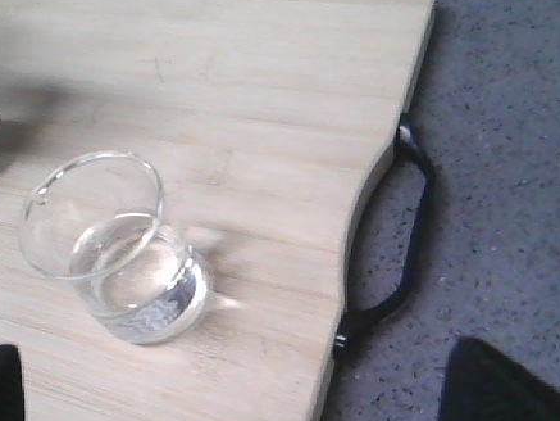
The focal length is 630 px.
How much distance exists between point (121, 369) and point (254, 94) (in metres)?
0.140

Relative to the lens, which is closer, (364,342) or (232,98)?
(364,342)

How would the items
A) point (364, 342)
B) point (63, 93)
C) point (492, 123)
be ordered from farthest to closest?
point (63, 93), point (492, 123), point (364, 342)

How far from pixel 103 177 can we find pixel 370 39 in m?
0.152

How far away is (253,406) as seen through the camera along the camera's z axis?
211 millimetres

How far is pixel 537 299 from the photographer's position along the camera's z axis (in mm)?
235

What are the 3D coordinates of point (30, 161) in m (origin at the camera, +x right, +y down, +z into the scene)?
(-0.121, -0.024, 0.298)

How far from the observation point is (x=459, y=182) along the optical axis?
26.9 cm

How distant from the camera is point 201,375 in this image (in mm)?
221

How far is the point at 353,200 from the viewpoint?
25.2 centimetres

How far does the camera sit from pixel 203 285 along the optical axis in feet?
0.785

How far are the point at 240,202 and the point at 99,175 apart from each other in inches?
2.60

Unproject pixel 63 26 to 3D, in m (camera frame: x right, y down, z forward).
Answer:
(-0.123, -0.105, 0.353)

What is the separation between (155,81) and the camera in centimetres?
31.4

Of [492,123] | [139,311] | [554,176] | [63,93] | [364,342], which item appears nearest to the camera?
[139,311]

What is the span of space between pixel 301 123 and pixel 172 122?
63mm

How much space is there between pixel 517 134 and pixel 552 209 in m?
0.040

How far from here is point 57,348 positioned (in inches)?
9.31

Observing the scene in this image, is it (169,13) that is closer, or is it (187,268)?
(187,268)

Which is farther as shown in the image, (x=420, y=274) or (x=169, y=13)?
(x=169, y=13)

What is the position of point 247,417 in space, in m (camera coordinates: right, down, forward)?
(-0.011, 0.069, 0.209)

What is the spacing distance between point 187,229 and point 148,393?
0.069 metres

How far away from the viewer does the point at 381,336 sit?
0.237 m
